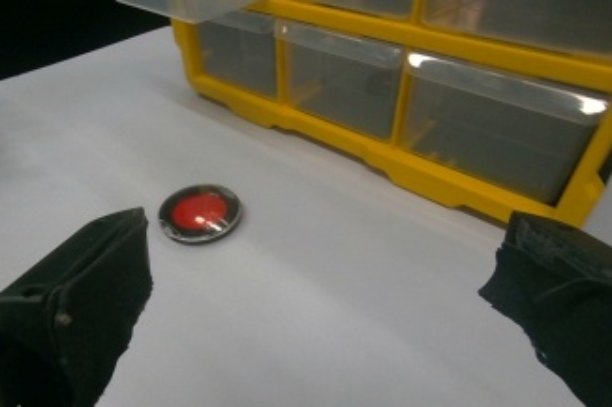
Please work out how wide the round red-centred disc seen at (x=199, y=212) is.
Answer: 5.9 centimeters.
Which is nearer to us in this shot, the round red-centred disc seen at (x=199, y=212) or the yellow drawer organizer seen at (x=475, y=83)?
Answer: The yellow drawer organizer.
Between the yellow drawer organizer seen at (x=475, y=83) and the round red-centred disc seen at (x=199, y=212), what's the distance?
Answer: 20.4 centimeters.
